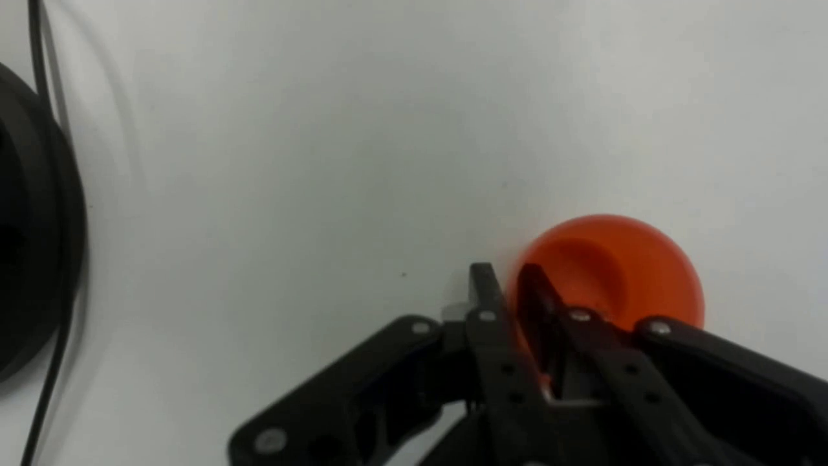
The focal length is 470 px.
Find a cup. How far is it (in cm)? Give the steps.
Position in the image: (647, 272)
Opposite edges: (542, 233), (704, 308)
Size in pixels = √((704 − 542)² + (308 − 233)²) = 179 px
Real size ≈ 6.2 cm
Distance from the camera = focal length × real size ÷ size in pixels = 470 × 6.2 ÷ 179 = 16.3 cm
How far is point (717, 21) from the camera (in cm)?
16.8
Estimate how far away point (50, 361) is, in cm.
20.1
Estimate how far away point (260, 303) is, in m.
0.191
